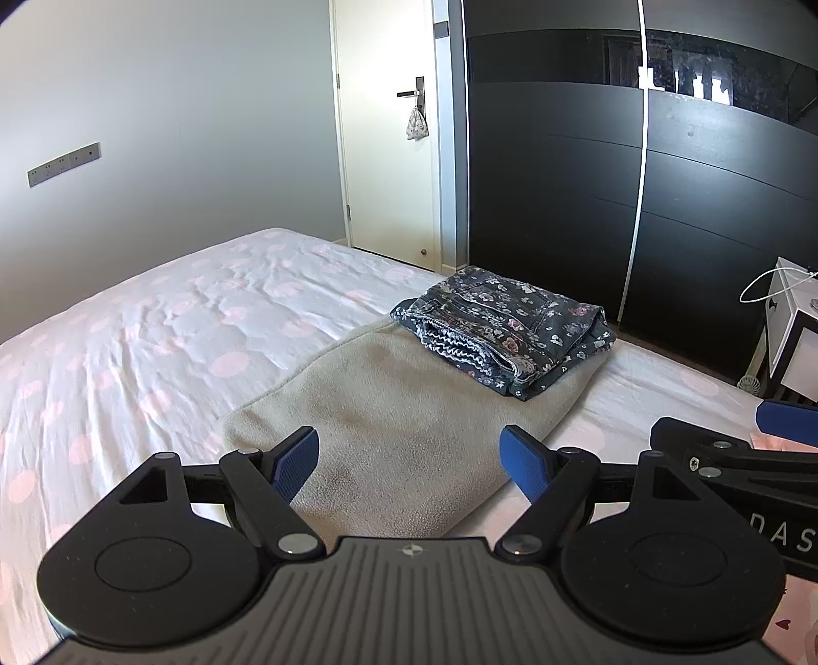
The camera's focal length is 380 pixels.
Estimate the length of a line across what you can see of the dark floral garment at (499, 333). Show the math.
True size ≈ 23.3 cm
Edges: (401, 302), (582, 360)
Size in pixels = √((582 − 401)² + (360 − 302)²) = 190 px
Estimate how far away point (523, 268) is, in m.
1.705
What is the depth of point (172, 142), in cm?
148.5
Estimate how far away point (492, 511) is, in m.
0.297
